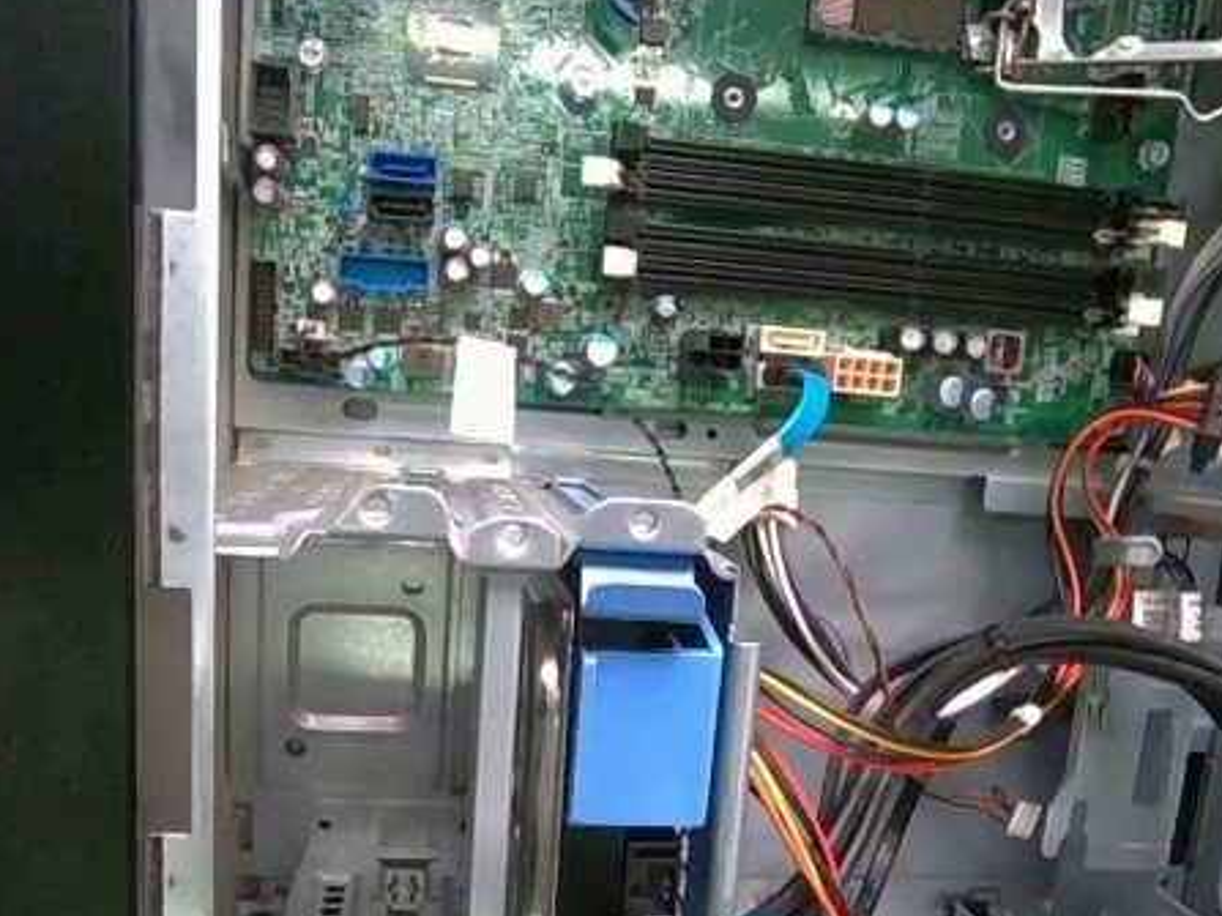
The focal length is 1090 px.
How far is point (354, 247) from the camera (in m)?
0.272
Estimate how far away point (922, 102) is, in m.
0.286
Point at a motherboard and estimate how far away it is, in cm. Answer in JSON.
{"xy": [679, 159], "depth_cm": 27.5}
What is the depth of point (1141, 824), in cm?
28.6
